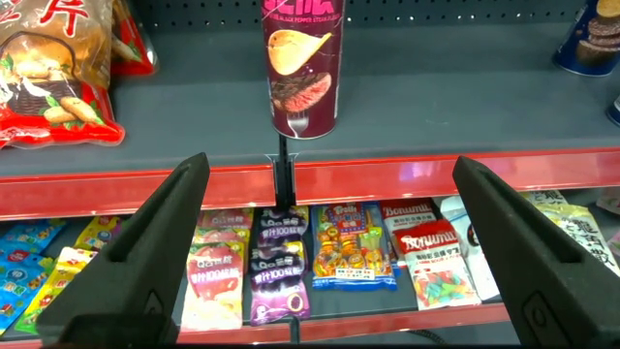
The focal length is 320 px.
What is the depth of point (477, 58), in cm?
41.1
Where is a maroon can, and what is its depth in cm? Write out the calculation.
Position in the image: (302, 63)
Opposite edges: (267, 69), (338, 69)
Size in the image = 338 − 267 = 71 px
True size ≈ 5.7 cm
Depth = focal length × true size / size in the image = 320 × 5.7 / 71 = 25.7 cm
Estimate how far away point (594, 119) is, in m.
0.332
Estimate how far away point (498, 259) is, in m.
0.096
